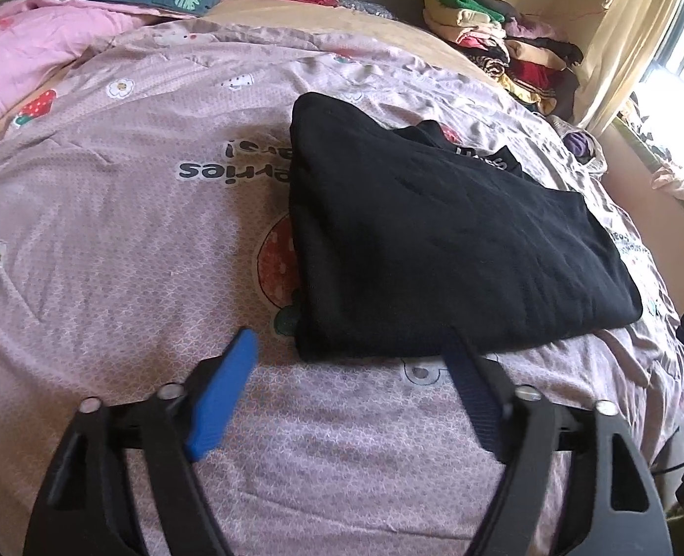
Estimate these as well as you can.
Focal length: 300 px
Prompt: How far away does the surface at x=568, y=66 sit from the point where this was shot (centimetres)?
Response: 115.3 centimetres.

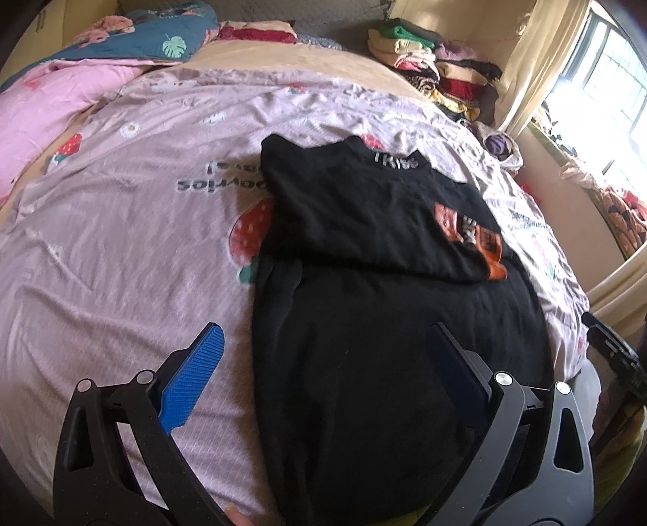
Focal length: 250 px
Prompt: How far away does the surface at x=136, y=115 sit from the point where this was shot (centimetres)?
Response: 29.0 centimetres.

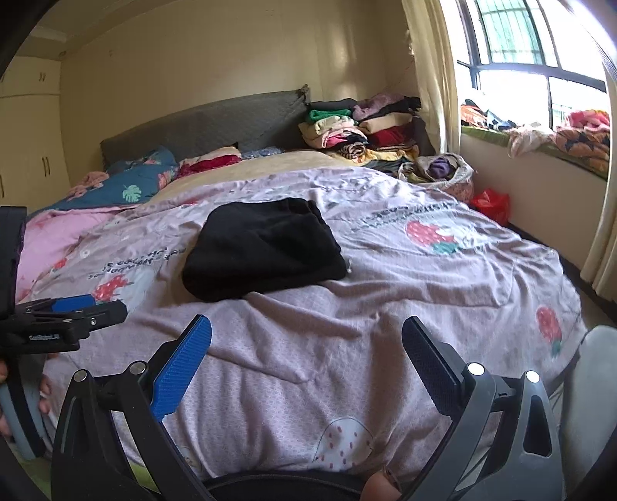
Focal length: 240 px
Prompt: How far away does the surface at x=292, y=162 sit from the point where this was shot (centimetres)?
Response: 125.1 centimetres.

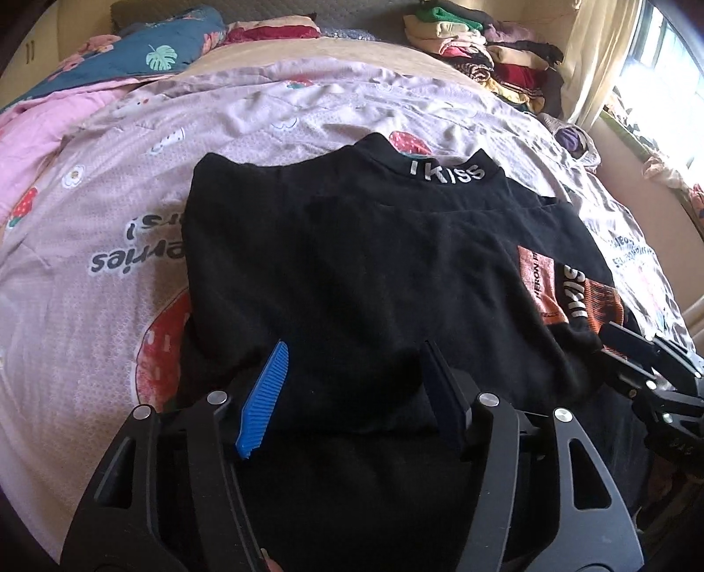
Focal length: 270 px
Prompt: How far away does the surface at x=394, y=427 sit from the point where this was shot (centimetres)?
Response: 10.3 centimetres.

